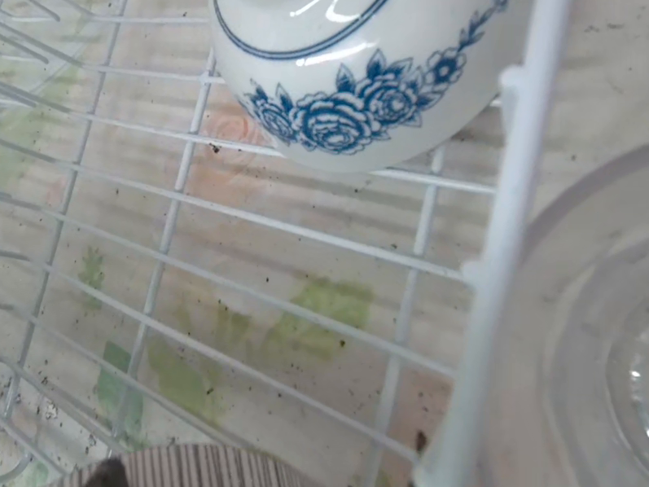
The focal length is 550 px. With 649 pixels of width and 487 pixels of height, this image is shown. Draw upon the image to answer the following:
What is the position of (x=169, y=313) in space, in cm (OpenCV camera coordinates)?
(-7.5, 3.0, 25.9)

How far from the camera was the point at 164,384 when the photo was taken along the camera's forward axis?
25.5 cm

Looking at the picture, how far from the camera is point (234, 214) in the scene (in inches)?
9.66

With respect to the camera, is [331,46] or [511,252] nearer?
[511,252]

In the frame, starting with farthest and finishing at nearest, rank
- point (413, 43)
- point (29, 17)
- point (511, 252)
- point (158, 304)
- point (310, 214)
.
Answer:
point (29, 17), point (158, 304), point (310, 214), point (413, 43), point (511, 252)

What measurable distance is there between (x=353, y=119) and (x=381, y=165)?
24mm

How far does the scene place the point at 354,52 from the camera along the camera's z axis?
146 mm

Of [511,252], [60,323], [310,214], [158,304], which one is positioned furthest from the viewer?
[60,323]

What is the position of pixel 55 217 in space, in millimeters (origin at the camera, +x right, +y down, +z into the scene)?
(-158, -15, 305)

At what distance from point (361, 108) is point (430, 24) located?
0.094 feet

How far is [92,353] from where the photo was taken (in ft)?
0.91

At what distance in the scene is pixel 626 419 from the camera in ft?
0.55

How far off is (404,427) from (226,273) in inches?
3.76

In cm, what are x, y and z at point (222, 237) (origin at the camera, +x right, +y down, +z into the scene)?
(-4.8, -0.3, 24.7)

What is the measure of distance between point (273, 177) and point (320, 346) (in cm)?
6.9

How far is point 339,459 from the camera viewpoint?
208mm

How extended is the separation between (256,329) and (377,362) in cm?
5.5

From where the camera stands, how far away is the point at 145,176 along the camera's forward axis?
0.916ft

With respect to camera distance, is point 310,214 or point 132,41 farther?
point 132,41

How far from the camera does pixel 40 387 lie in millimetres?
293

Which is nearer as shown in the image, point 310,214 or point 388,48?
point 388,48

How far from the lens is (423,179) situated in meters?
0.20

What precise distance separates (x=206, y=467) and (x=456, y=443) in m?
0.06
